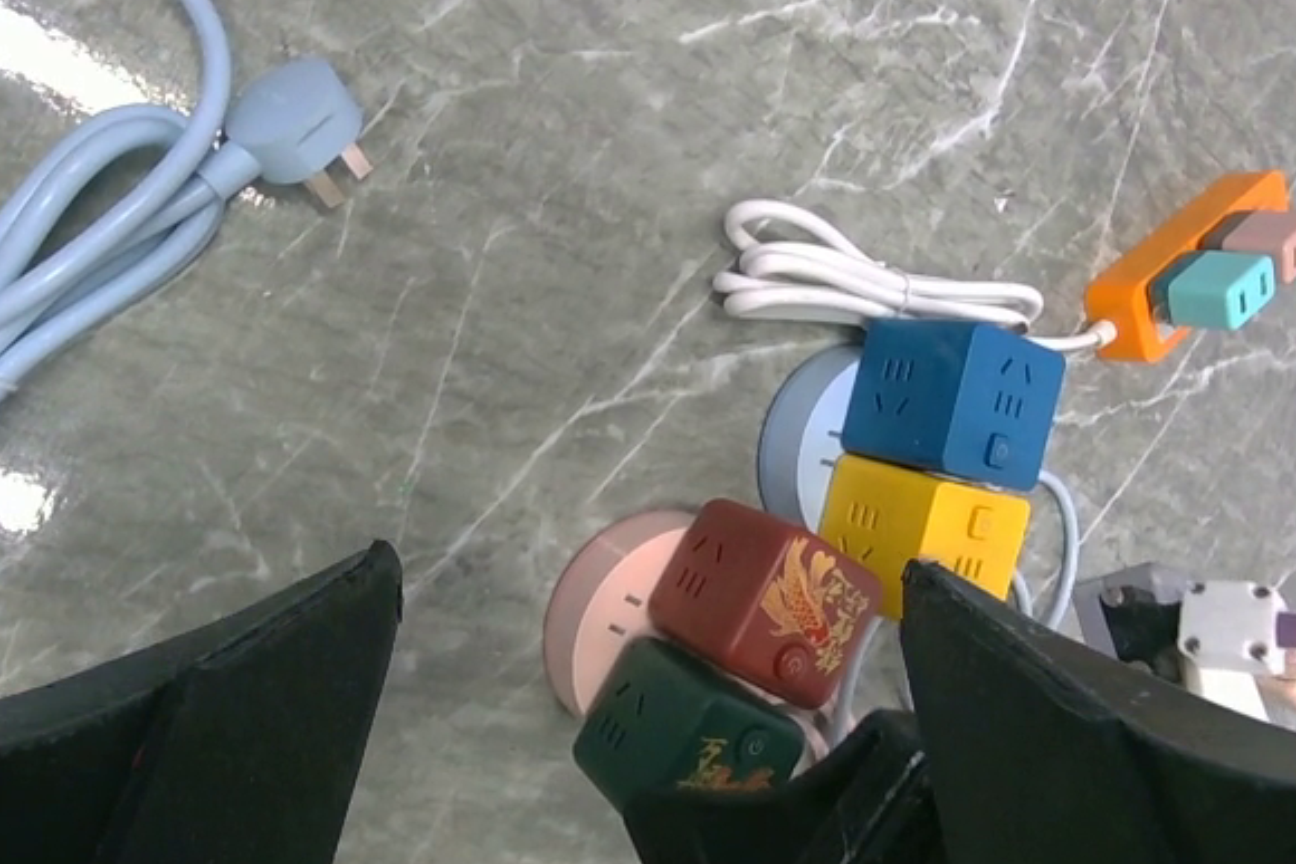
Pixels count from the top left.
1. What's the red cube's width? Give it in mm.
74
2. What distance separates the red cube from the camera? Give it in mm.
297
